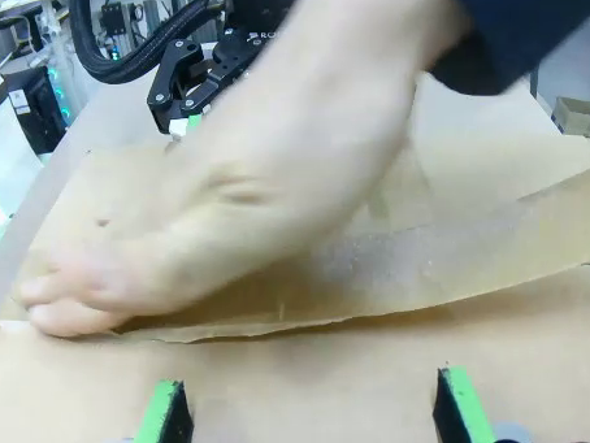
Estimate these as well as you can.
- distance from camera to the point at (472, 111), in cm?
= 50.8
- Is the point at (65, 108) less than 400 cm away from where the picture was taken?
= Yes.
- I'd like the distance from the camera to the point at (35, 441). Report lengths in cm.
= 13.4
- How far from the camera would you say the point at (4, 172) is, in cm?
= 57.1
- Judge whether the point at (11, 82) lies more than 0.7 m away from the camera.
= Yes.
